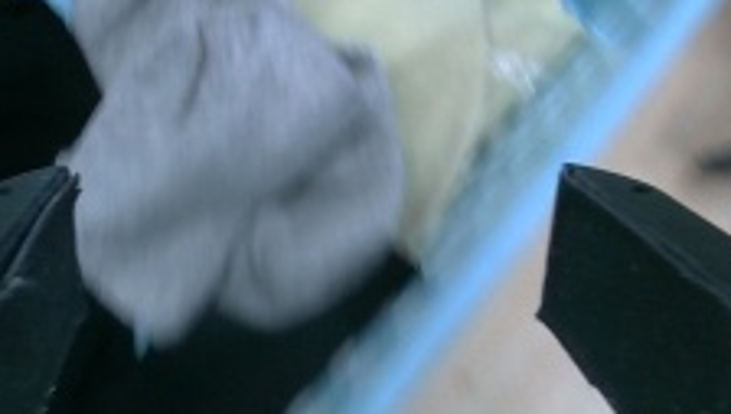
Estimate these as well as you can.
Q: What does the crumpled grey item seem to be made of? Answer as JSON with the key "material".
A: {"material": "fabric"}
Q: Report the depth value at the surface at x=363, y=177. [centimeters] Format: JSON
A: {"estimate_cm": 17.7}
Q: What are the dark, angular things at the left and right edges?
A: Gripper fingers
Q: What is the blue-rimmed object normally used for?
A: It is normally used for holding or carrying things, such as laundry.
